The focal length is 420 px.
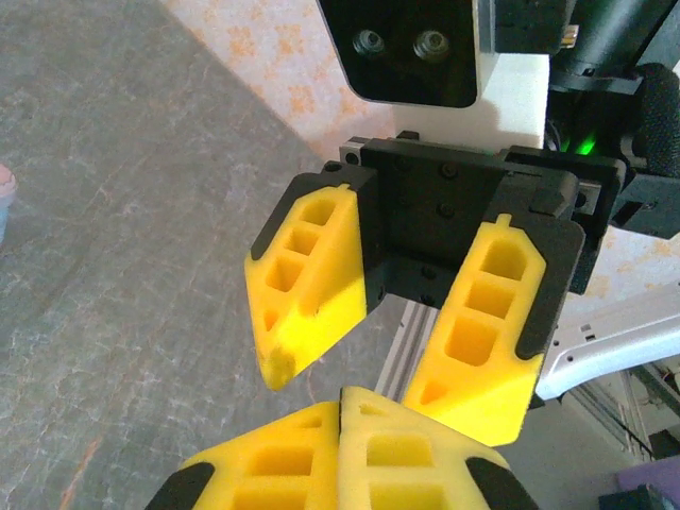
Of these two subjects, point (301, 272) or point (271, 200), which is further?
point (271, 200)

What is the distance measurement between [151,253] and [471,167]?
35.8cm

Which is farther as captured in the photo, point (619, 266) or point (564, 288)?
point (619, 266)

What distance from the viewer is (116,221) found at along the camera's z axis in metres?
0.405

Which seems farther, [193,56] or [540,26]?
[193,56]

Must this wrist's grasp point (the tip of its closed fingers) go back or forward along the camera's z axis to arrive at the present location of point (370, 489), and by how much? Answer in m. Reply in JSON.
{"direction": "back", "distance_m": 0.037}

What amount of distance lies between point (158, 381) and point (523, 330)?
1.068 ft

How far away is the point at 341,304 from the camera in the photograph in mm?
141

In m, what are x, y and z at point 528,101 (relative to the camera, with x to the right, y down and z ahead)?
(0.059, -0.047, 0.127)

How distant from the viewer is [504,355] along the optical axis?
0.305ft

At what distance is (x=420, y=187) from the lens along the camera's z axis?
5.63 inches

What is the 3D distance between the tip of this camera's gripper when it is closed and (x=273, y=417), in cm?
32.3

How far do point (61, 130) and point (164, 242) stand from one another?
15.9cm

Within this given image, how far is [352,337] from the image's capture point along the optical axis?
51.2cm

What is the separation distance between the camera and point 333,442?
0.228ft

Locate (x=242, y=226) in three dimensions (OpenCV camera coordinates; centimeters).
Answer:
(-11.2, -3.5, 50.7)

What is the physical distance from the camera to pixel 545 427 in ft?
2.180

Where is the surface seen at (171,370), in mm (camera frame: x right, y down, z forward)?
(-140, 98, 356)

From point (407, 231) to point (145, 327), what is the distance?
29.2 centimetres

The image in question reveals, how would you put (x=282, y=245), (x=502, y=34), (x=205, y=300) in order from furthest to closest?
(x=205, y=300), (x=282, y=245), (x=502, y=34)

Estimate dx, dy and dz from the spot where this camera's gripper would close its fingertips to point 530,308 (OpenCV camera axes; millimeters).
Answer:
(45, -22, 4)

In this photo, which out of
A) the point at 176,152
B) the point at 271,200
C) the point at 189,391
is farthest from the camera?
the point at 271,200

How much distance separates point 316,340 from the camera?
131mm

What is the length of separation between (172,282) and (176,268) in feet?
0.059

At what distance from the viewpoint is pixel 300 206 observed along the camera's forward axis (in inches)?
5.57

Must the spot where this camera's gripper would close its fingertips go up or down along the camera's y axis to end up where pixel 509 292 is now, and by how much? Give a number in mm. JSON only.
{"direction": "up", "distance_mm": 26}

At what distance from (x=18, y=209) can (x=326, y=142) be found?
0.491 meters
